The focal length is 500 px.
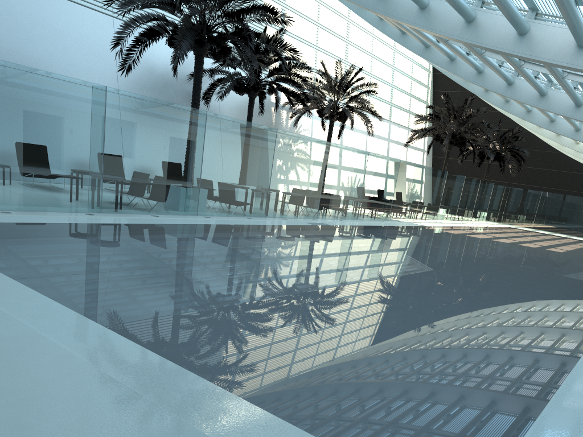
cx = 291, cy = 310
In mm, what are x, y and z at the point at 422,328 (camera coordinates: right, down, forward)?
(1596, 210, 6063)

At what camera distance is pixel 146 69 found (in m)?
18.5

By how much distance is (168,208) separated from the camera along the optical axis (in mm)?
12501

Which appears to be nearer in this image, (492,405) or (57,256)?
(492,405)

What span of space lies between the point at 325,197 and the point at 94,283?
1309 cm

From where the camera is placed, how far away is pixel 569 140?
2351 centimetres

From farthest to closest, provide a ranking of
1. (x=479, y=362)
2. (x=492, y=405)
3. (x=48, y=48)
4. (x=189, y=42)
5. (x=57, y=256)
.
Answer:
(x=48, y=48), (x=189, y=42), (x=57, y=256), (x=479, y=362), (x=492, y=405)

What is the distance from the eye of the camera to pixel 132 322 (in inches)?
186

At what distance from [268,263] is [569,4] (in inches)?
215

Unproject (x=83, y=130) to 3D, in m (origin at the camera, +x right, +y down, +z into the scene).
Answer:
(-4.29, -3.72, 10.23)

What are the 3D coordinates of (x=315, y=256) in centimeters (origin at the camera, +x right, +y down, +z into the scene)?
(48, -110, 1006)

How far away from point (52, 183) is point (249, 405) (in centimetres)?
863

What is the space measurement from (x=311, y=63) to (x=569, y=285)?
20348 mm

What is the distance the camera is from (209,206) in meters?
13.6

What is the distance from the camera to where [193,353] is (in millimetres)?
4223

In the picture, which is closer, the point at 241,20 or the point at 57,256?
the point at 57,256

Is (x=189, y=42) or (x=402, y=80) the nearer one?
(x=189, y=42)

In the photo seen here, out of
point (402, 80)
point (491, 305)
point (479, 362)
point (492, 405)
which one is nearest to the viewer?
point (492, 405)

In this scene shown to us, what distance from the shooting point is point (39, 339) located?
391 cm

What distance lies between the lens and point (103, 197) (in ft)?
36.1

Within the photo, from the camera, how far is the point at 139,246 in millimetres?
8360

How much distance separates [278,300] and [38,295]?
107 inches

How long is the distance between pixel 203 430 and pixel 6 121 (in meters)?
8.73
